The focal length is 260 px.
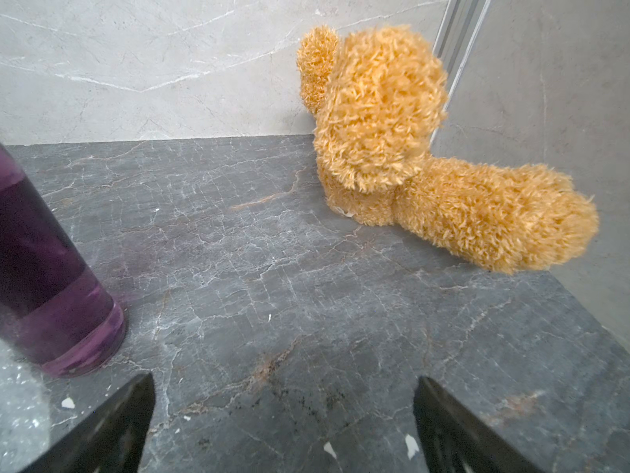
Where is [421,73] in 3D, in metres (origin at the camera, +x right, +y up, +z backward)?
(0.048, 0.069, -0.126)

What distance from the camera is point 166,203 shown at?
0.282 meters

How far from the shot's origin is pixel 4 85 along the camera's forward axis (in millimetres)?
311

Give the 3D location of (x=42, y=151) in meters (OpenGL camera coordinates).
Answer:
(-0.379, 0.110, -0.330)

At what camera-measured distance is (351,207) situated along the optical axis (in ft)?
0.897

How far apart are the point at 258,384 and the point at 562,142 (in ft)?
1.196

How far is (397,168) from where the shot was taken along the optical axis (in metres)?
0.145

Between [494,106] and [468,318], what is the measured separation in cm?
27.1

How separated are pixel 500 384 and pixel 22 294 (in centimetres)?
28.1

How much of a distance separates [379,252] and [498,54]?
28.1 cm

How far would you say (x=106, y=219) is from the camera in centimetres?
25.6

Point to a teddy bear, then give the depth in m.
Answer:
[414,155], 0.143 m

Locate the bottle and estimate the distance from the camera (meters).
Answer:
(4, 246), 0.099 meters

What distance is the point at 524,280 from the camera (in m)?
0.259

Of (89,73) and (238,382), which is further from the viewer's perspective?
(89,73)

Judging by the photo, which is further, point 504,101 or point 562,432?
point 504,101

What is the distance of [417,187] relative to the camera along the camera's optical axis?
0.732 feet

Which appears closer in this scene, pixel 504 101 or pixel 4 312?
pixel 4 312

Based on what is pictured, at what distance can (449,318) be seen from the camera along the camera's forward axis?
8.75 inches
